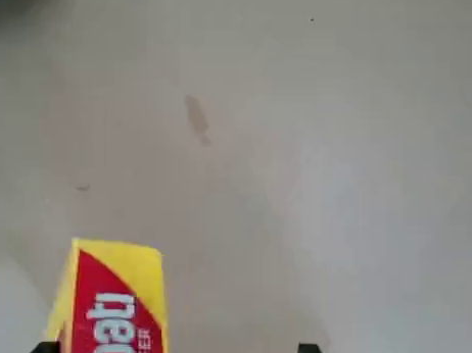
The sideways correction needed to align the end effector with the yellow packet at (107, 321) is 2.3 cm to the left.
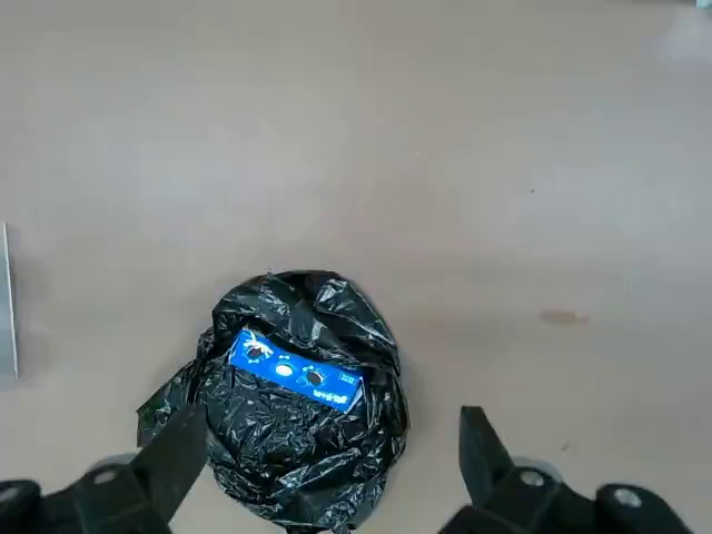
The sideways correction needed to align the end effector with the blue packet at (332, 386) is 3.4 cm to the left.
